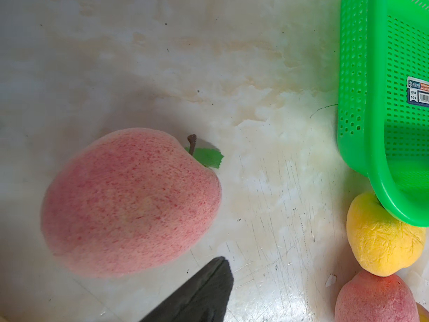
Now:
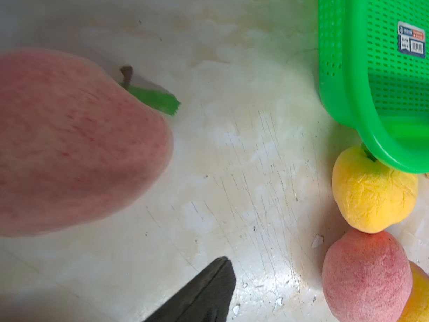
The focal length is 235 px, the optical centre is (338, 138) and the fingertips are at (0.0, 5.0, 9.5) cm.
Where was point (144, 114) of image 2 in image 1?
[207, 178]
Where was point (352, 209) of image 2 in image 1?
[365, 253]
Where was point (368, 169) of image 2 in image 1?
[381, 218]
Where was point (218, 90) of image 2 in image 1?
[254, 144]
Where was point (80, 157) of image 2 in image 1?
[167, 219]
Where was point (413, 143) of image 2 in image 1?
[420, 196]
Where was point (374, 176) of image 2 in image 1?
[386, 224]
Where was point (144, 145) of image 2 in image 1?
[207, 205]
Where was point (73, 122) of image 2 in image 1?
[165, 193]
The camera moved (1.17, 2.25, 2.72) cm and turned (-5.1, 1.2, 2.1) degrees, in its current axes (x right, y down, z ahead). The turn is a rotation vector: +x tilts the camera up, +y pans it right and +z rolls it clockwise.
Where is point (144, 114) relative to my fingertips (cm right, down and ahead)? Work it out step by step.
Match in image 1: (207, 178)
Lens distortion: small
Corrected for the turn = (207, 178) rotated by (5.1, -1.2, -2.1) degrees = (203, 162)
Disparity in x = 203 - 144 = 59 px
Pixels from centre = 203 - 338 = -135 px
Depth = (focal length * move right - pixels from centre * move ahead) / disparity = (235 * 1.17 - (-135) * 2.72) / 59 = (274.95 - (-367.2)) / 59 = 642.15 / 59 = 10.9 cm
Right of the camera = (x - centre x) * depth / focal length = (144 - 338) * 10.9 / 235 = -9.0 cm
Down from the camera = (y - centre y) * depth / focal length = (114 - 138) * 10.9 / 235 = -1.1 cm
Offset = (right, down, depth) - fingertips = (-9.0, -1.1, 10.9) - (0.0, 5.0, 9.5) = (-9.0, -6.1, 1.4) cm
Between the fingers? no
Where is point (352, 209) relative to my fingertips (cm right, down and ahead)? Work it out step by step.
Match in image 1: (365, 253)
Lens distortion: small, but non-square pixels can throw off triangulation
Depth by eye ~ 18.8 cm
Right of the camera ~ 1.1 cm
Down from the camera ~ 5.2 cm
Offset = (right, down, depth) - fingertips = (1.1, 5.2, 18.8) - (0.0, 5.0, 9.5) = (1.1, 0.2, 9.3) cm
Between the fingers? no
